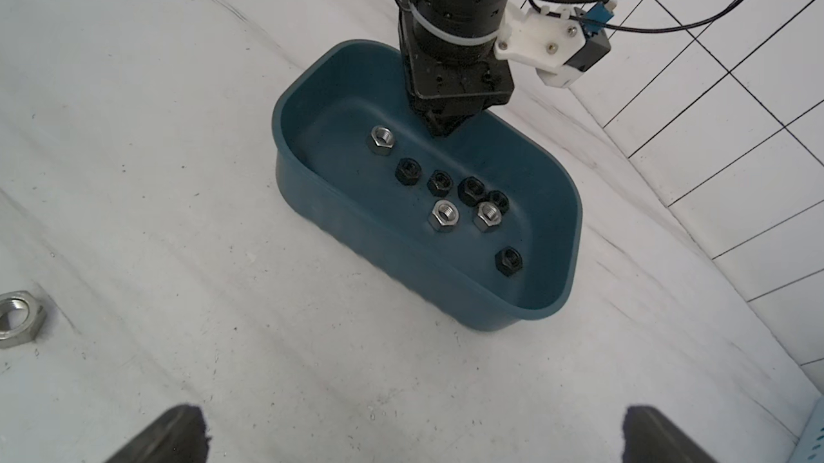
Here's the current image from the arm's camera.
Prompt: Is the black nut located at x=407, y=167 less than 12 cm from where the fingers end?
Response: No.

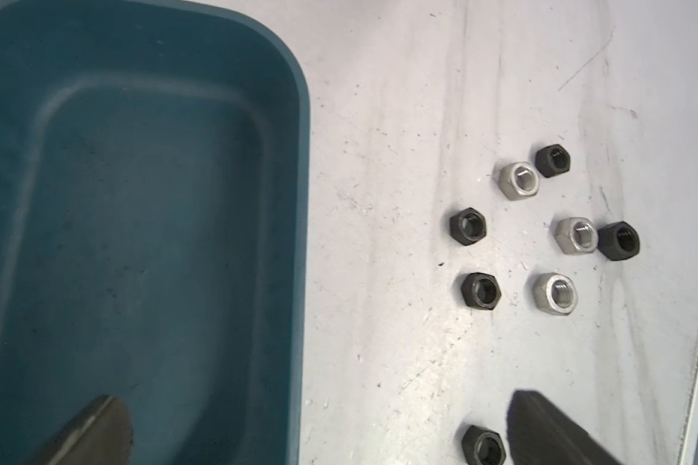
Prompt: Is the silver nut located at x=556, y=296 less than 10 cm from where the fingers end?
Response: No.

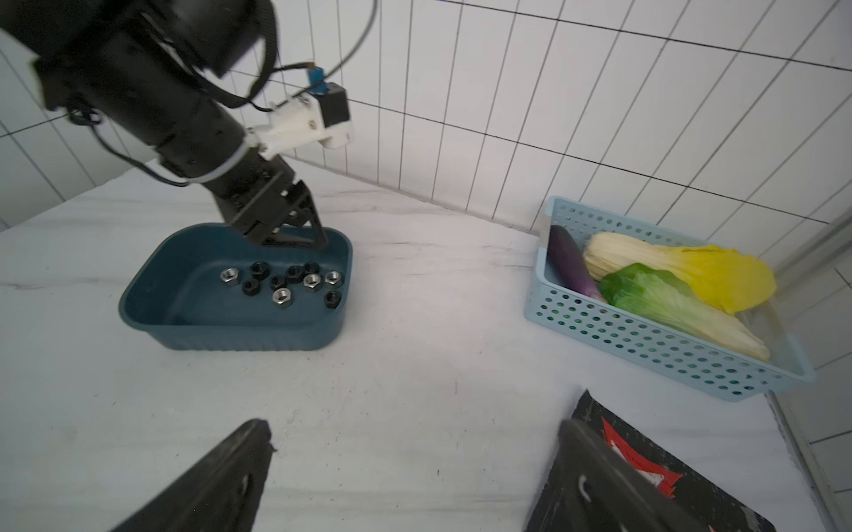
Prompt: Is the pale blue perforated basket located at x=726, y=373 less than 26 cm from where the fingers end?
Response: No.

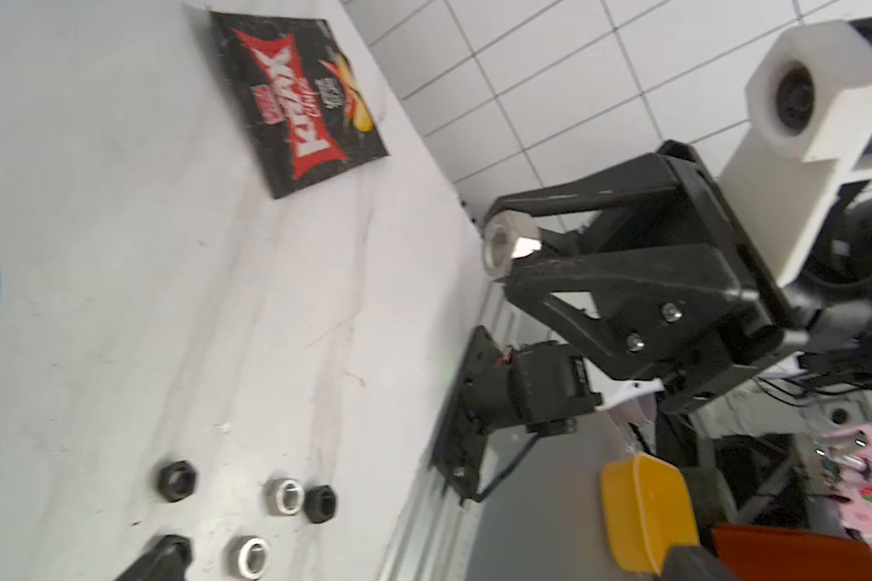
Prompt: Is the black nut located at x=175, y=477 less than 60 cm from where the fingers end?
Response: Yes.

